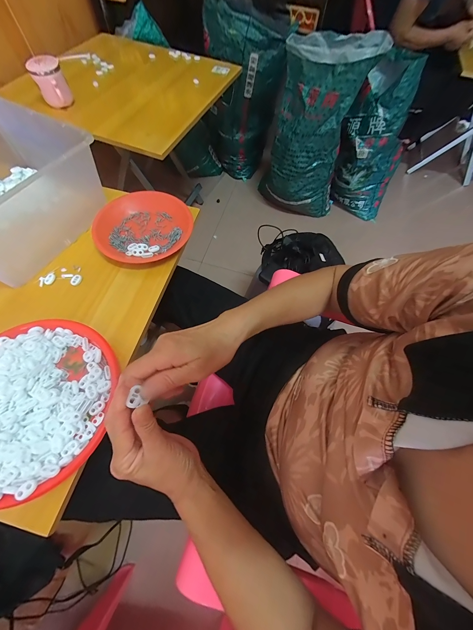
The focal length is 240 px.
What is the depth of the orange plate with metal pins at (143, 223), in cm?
49.7
